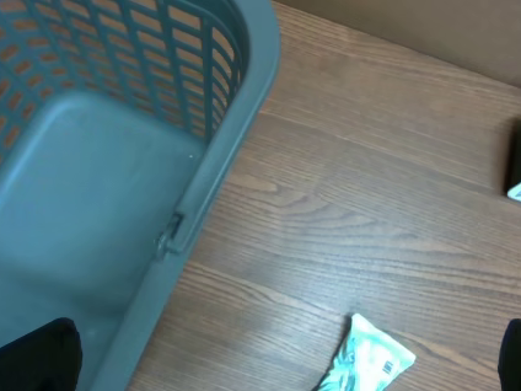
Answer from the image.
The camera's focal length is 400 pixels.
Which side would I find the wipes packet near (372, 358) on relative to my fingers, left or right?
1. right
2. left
1.
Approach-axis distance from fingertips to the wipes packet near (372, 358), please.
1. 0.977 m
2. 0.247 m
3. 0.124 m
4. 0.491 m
2.
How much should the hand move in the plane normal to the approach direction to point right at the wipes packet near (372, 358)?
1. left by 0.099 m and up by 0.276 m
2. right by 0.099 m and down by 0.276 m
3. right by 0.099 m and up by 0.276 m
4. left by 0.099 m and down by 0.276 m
2.
